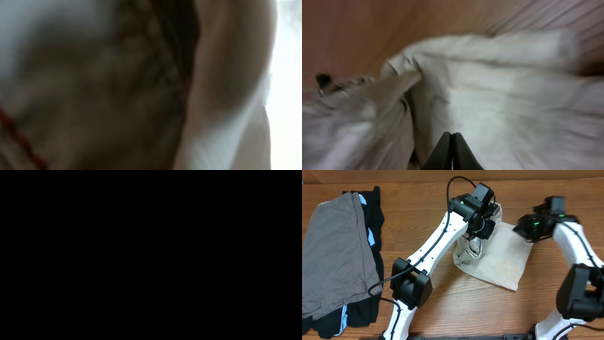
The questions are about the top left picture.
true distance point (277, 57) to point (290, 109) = 5 cm
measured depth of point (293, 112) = 26 cm
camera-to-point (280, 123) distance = 26 cm
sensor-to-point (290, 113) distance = 26 cm
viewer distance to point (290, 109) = 26 cm
